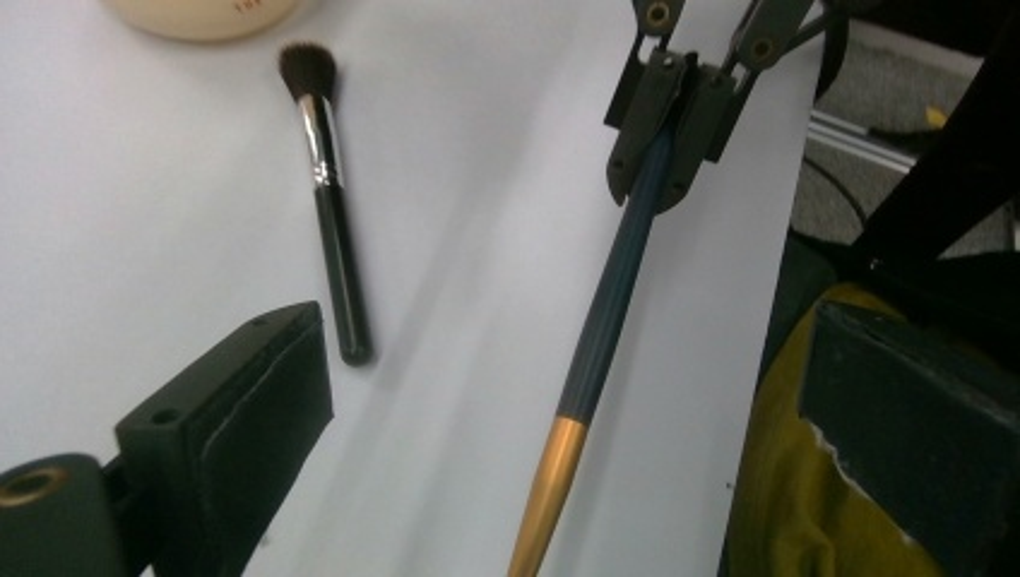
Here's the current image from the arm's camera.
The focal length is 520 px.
The breadth of the small bristle tuft is about 2.3 cm.
